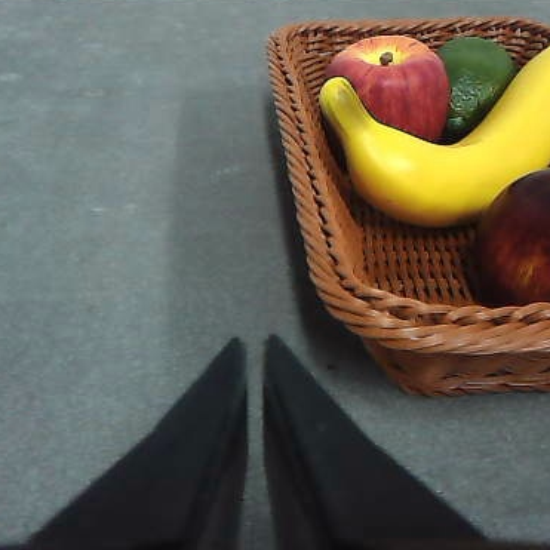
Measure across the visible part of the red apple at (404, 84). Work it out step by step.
Real size ≈ 6.4 cm
Opposite edges: (356, 43), (445, 119)
Size in the image = √((445 - 356)² + (119 - 43)²) = 117 px
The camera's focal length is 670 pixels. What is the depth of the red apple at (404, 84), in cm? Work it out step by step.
Depth = focal length × real size / size in the image = 670 × 6.4 / 117 = 36.6 cm
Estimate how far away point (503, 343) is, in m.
0.208
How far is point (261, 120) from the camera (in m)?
0.460
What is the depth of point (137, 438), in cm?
24.5
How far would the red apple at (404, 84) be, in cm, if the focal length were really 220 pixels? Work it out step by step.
Depth = focal length × real size / size in the image = 220 × 6.4 / 117 = 12.0 cm
